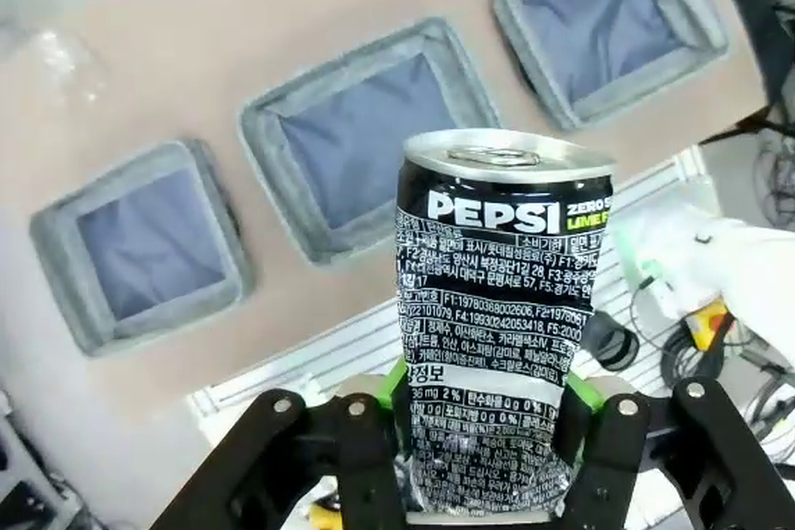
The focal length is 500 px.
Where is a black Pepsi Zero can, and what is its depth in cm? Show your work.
Position in the image: (498, 290)
Edges: (400, 319), (581, 333)
Span in the image = sqrt((581 - 400)^2 + (333 - 319)^2) = 182 px
Physical span: about 4.1 cm
Depth = focal length * physical span / span in the image = 500 * 4.1 / 182 = 11.3 cm
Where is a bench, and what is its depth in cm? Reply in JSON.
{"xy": [207, 38], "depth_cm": 59.8}
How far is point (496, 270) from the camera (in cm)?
10.2
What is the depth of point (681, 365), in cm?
91.3
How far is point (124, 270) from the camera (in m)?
0.614
